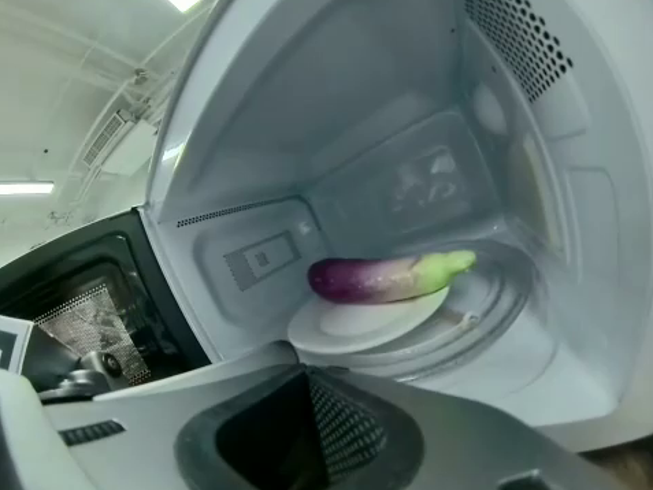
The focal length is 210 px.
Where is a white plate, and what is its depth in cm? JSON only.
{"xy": [323, 327], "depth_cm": 17.0}
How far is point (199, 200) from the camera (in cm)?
18.9
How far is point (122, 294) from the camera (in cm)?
16.9
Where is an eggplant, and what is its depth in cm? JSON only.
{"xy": [345, 281], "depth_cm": 17.8}
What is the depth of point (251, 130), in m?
0.126
